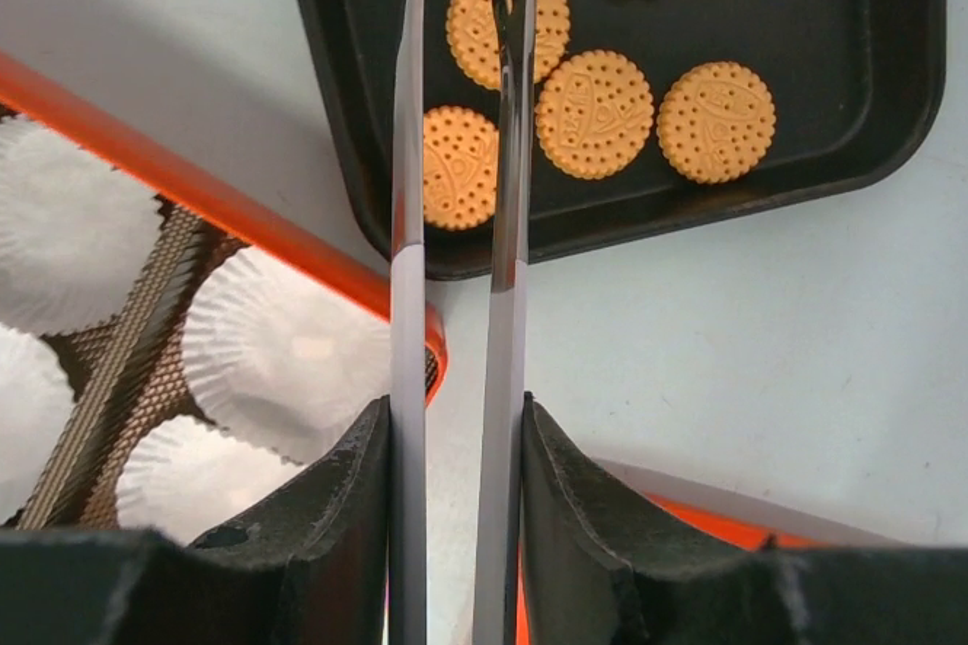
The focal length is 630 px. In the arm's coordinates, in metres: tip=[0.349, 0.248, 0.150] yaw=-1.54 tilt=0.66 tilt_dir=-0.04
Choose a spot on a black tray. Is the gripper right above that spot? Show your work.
Black tray: pixel (842, 51)
Going straight down, the gripper lands at: (446, 336)
Gap right in the image ≈ 0.170 m
Gap up in the image ≈ 0.111 m
Image right, in the arm's axes = (cos(yaw), sin(yaw)) = (cos(-1.54), sin(-1.54)) = (0.031, -1.000)
Image up, in the arm's axes = (-sin(yaw), cos(yaw)) = (1.000, 0.031)
Move = gap right × image right + gap up × image up = 0.170 × (0.031, -1.000) + 0.111 × (1.000, 0.031) = (0.116, -0.167) m
New position = tip + move = (0.349, 0.248) + (0.116, -0.167) = (0.465, 0.081) m
Distance to move = √(0.116² + (-0.167)²) = 0.203 m
Lined up (within 0.02 m)? 0.203 ≥ 0.02, so no
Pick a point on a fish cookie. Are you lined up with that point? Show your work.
Fish cookie: pixel (718, 109)
Going straight down, the gripper lands at: (446, 336)
Gap right in the image ≈ 0.113 m
Gap up in the image ≈ 0.085 m
Image right, in the arm's axes = (cos(yaw), sin(yaw)) = (cos(-1.54), sin(-1.54)) = (0.031, -1.000)
Image up, in the arm's axes = (-sin(yaw), cos(yaw)) = (1.000, 0.031)
Move = gap right × image right + gap up × image up = 0.113 × (0.031, -1.000) + 0.085 × (1.000, 0.031) = (0.089, -0.110) m
New position = tip + move = (0.349, 0.248) + (0.089, -0.110) = (0.438, 0.138) m
Distance to move = √(0.089² + (-0.110)²) = 0.141 m
Lined up (within 0.02 m)? 0.141 ≥ 0.02, so no
